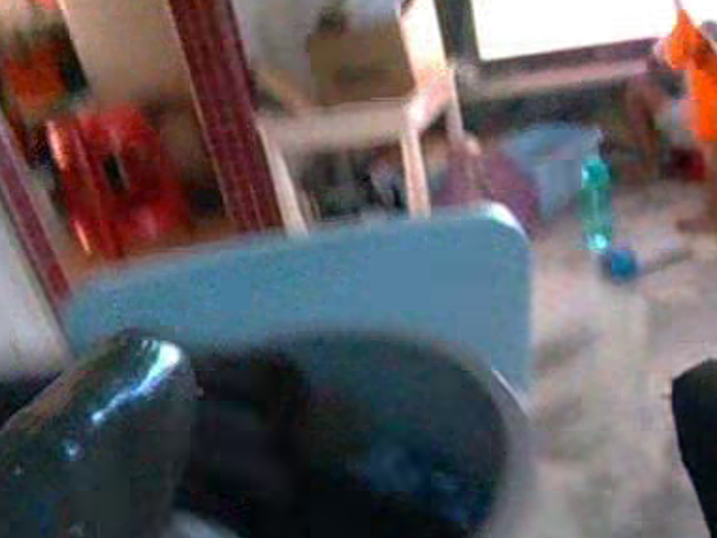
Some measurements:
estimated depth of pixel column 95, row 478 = 2.8 inches
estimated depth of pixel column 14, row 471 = 2.6 inches
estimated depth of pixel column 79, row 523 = 2.7 inches
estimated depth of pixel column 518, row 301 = 22.1 inches
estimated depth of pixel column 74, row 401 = 3.0 inches
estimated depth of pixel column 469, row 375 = 17.4 inches
